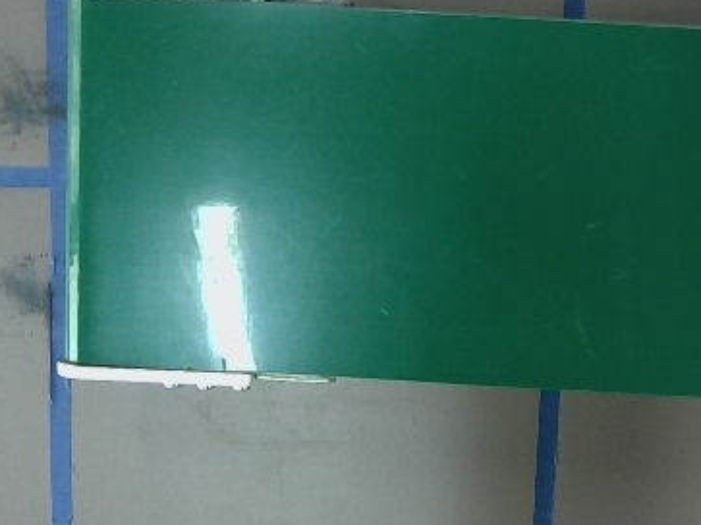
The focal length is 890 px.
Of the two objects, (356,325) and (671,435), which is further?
(671,435)

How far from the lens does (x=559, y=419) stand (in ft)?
1.430

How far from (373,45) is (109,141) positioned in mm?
112

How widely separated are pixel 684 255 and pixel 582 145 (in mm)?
61

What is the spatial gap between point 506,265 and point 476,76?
0.252ft

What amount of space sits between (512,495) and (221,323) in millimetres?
177

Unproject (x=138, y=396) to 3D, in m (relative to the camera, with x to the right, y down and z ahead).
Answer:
(-0.104, 0.066, 0.454)

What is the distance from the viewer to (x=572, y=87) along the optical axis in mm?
347

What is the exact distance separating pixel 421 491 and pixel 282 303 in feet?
0.461

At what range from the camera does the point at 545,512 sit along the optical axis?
0.443 m

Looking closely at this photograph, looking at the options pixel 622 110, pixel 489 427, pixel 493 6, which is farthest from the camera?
pixel 489 427

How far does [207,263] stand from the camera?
369mm

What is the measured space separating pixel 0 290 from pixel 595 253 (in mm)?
286

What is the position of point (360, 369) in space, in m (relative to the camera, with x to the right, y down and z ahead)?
(0.004, 0.044, 0.368)

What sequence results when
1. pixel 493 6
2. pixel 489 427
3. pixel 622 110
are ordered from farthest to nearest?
pixel 489 427 > pixel 493 6 > pixel 622 110

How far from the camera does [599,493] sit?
0.439 m

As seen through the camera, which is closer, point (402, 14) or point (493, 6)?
point (402, 14)

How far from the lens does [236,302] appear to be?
0.369 metres

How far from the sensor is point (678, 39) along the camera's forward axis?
0.340 meters

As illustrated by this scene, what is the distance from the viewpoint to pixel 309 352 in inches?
14.51

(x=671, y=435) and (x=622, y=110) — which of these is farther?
(x=671, y=435)

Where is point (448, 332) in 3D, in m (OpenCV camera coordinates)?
(0.040, 0.029, 0.363)

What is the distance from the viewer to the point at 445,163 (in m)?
0.355
